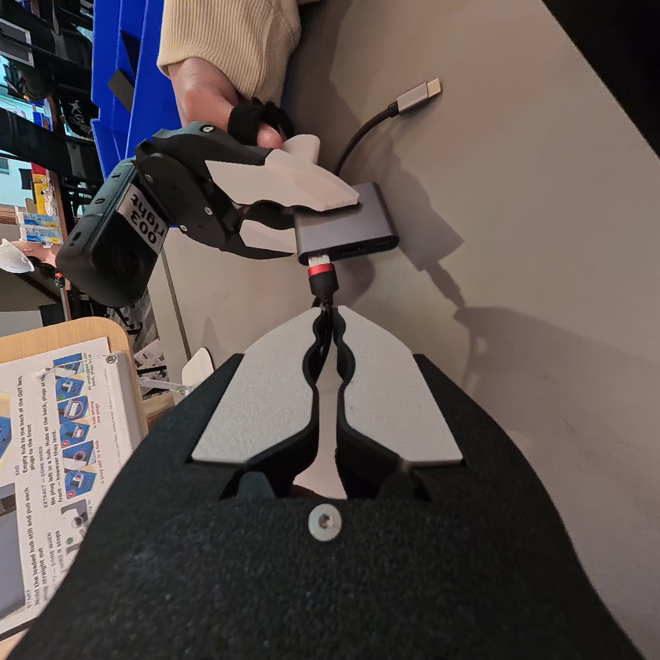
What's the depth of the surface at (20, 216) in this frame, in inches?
79.2
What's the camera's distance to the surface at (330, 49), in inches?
8.7
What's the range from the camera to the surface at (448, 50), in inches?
6.4
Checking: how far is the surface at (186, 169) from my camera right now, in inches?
6.7
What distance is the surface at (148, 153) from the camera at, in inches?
7.0
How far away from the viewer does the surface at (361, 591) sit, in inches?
1.6
